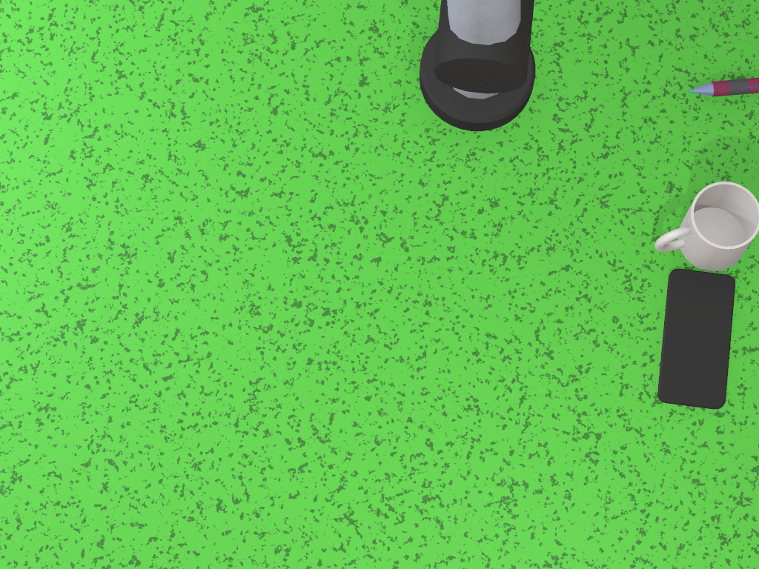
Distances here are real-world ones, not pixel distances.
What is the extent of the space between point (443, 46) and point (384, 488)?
0.48 meters

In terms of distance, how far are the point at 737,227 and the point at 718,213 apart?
0.03 m

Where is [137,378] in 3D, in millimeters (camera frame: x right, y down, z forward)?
(-263, 102, 2208)

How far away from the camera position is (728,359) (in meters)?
2.22

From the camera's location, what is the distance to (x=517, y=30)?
2132mm

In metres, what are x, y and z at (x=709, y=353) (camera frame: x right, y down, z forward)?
(0.361, 0.076, 2.219)

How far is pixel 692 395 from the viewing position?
2.21 metres

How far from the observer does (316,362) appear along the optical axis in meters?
2.22

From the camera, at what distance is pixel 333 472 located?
2.19 meters

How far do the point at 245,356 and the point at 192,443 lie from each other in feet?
0.36

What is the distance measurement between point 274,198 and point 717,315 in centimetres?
50.6

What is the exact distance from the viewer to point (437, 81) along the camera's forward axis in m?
2.27

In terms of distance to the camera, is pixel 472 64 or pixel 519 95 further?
pixel 519 95

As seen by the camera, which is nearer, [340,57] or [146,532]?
[146,532]

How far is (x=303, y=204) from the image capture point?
2.27 metres

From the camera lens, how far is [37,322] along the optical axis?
2223 mm
